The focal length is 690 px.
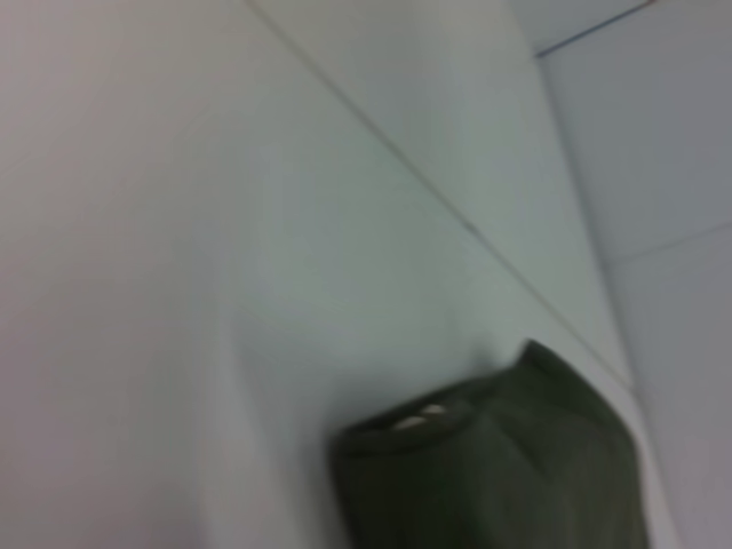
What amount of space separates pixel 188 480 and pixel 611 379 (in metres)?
0.644

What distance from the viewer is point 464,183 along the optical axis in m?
0.506

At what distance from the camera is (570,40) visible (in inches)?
42.55

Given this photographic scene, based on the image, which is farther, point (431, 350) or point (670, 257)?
point (670, 257)

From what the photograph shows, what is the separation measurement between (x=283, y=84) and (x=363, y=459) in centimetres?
17.1

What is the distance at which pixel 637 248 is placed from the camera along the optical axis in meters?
0.919

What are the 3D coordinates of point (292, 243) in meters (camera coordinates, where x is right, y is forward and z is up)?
(-0.026, 0.270, 0.014)

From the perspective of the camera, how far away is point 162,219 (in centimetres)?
21.0

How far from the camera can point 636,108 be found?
987 millimetres

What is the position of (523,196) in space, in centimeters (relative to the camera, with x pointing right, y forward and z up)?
(15.6, 66.1, 7.9)

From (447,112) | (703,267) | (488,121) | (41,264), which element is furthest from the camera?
(703,267)

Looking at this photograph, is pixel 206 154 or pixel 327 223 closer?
pixel 206 154

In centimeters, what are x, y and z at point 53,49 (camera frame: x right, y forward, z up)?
(-8.5, 19.6, 6.4)

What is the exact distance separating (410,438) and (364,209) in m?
0.139

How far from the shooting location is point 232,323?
22.2 cm

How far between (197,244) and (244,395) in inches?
1.96

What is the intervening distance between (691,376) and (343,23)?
0.640 meters

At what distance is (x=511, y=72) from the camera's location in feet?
2.748

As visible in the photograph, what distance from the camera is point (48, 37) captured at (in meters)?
0.196

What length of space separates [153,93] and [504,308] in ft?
1.048

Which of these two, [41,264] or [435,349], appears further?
[435,349]

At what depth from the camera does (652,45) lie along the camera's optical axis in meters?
1.005

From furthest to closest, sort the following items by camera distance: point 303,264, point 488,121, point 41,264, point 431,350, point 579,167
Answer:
point 579,167 → point 488,121 → point 431,350 → point 303,264 → point 41,264
